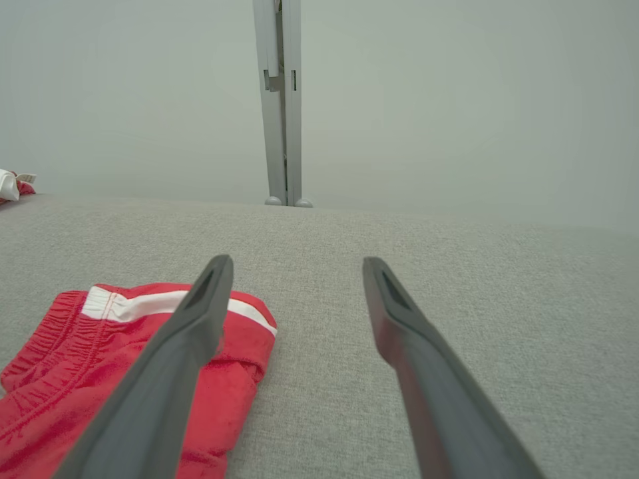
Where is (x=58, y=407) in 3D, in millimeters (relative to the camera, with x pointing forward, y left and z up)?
(146, 128, -83)

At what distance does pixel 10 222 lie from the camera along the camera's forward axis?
1.257ft

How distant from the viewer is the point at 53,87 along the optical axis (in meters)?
0.648

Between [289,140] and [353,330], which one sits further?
[289,140]

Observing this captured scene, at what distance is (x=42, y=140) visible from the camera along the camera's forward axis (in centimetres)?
71.6

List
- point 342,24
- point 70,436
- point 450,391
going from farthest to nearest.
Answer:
point 342,24 > point 70,436 > point 450,391

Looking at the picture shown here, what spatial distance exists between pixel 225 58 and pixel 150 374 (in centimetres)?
67.1

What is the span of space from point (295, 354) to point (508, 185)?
63.7 cm

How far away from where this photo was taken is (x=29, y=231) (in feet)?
1.189

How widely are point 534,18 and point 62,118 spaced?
3.111ft

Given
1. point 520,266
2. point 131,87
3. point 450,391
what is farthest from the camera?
point 131,87

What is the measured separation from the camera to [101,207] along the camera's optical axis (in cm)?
42.8

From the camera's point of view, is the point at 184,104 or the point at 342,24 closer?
the point at 342,24

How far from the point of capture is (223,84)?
627mm

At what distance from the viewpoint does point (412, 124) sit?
0.644 metres

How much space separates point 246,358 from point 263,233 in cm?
18.7

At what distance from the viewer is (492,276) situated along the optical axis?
12.46 inches

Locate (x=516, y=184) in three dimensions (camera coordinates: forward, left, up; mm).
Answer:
(690, -391, 110)

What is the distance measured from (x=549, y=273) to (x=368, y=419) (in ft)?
0.783

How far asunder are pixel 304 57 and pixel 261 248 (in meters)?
0.430

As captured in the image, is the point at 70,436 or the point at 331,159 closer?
the point at 70,436

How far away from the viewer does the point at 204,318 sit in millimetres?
79

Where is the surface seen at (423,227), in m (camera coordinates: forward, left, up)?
(0.394, -0.120, 0.014)
